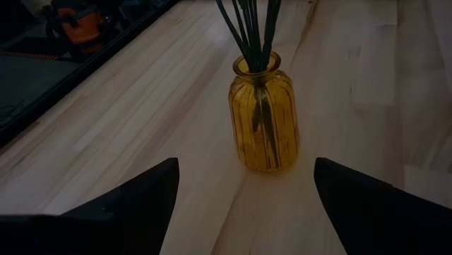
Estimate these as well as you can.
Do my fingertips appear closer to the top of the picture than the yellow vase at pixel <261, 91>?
No.
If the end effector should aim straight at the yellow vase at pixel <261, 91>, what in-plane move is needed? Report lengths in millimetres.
Go 17 millimetres right and 21 millimetres up.
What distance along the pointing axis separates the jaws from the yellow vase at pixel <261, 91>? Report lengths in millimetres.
That'd be 88 millimetres.
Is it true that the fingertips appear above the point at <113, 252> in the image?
Yes.
